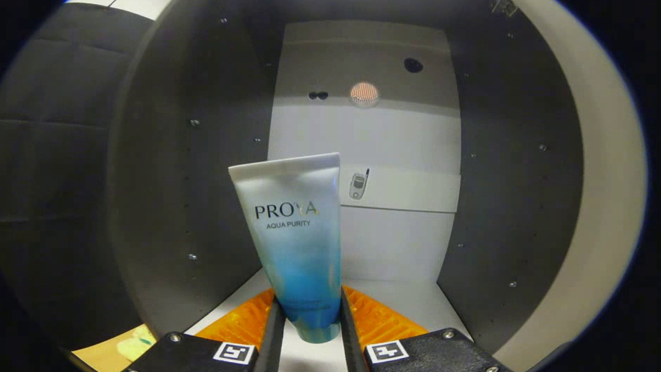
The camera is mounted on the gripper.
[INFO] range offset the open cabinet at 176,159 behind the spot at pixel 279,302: 2.9 in
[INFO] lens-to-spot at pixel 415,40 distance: 14.3 in
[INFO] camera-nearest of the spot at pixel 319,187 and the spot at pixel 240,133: the spot at pixel 319,187
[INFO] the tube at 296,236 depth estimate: 3.7 in
